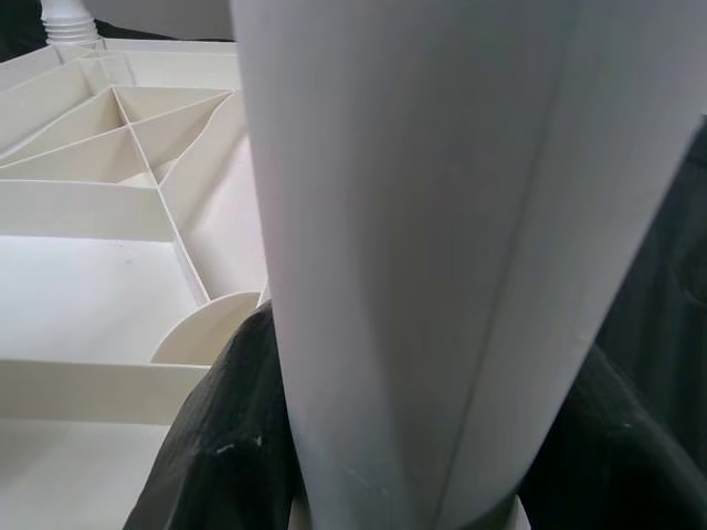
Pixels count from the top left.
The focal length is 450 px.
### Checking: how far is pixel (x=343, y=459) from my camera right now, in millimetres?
56 millimetres.

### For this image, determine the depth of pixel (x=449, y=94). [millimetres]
45 millimetres.

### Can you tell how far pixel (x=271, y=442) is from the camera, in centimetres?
5.7 centimetres.

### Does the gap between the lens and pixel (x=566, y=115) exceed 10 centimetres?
No.

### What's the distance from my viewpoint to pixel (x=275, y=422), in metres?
0.058 metres.

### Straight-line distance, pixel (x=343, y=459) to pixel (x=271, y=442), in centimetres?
0.9 centimetres.

